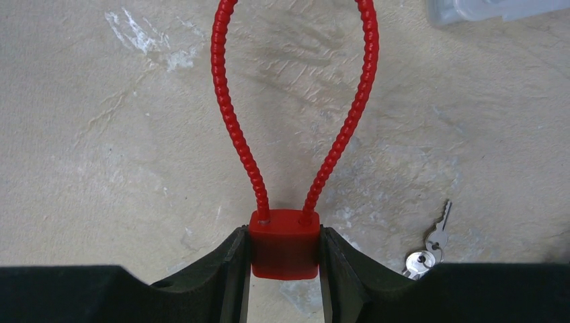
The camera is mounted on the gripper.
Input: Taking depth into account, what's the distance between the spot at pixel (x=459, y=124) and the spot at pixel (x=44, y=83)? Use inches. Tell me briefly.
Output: Just about 8.5 in.
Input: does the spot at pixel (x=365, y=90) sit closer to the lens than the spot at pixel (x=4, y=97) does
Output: Yes.
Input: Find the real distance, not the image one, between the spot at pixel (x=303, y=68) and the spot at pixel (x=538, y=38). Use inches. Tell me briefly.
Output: The distance is about 4.8 in.
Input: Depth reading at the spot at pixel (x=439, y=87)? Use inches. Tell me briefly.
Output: I'd say 6.0 in.
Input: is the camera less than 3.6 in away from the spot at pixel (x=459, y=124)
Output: No.
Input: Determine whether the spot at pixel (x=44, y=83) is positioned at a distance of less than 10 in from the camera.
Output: Yes.
